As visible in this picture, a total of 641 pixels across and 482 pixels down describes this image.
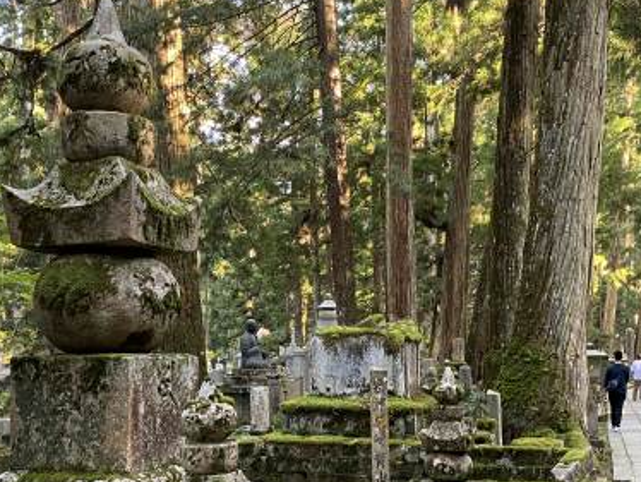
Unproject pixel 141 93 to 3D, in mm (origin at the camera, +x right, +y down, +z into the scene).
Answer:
(-1219, -992, 5498)

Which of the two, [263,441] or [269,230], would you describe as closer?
[263,441]

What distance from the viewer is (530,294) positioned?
9562 mm

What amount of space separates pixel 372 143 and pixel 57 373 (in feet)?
54.8

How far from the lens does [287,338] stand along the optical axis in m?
36.4

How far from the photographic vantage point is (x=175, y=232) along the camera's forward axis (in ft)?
17.4

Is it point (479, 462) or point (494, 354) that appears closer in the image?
point (479, 462)

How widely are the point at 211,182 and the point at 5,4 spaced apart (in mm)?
4609

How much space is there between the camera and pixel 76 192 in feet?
16.7

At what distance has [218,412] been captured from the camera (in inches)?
156

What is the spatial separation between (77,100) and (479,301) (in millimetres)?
11473

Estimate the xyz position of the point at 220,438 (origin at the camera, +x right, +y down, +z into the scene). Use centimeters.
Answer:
(-52, 102, 402)

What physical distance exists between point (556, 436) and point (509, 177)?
544 centimetres

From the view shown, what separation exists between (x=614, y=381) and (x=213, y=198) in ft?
31.3

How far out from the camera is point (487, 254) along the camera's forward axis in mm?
13369

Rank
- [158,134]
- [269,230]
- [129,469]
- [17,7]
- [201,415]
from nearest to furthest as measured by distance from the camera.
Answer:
[201,415]
[129,469]
[158,134]
[17,7]
[269,230]

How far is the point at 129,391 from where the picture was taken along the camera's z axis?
4.76 m

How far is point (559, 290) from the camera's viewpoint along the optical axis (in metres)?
9.42

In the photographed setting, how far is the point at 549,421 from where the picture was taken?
363 inches

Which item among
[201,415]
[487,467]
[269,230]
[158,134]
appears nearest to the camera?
[201,415]

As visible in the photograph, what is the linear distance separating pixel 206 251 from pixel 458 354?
5.99 metres

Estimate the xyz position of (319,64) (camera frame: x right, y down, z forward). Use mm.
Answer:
(-33, -3553, 16683)

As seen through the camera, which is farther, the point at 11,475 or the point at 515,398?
the point at 515,398
